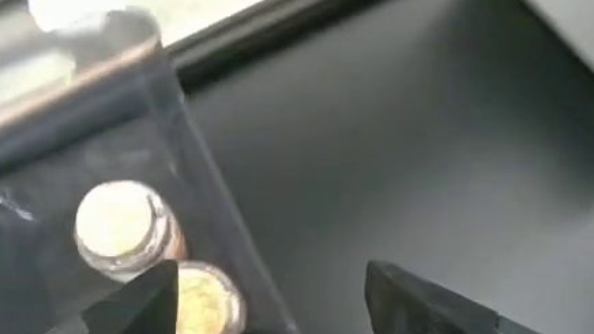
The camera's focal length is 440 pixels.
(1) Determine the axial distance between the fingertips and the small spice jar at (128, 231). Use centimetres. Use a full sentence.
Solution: For the fingertips to be even with the small spice jar at (128, 231), the arm must advance 5.7 centimetres.
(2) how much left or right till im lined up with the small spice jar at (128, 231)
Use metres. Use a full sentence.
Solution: The side offset from the fingertips to the small spice jar at (128, 231) works out to 0.050 metres left.
